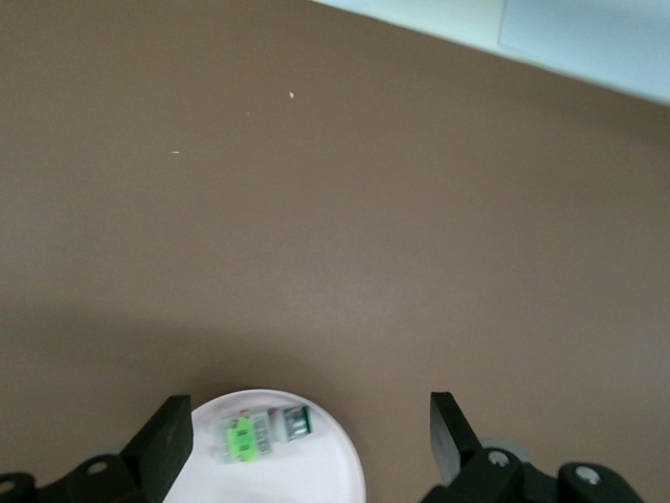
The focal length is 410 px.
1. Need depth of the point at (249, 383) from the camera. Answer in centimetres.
About 36.2 cm.
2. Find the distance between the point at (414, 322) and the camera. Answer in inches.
About 15.4 in.
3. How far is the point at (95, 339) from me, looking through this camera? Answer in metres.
About 0.350 m.
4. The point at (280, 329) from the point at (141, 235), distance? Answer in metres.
About 0.153 m.
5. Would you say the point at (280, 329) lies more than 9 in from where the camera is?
Yes.
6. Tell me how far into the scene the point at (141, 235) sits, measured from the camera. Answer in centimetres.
About 36.9 cm.
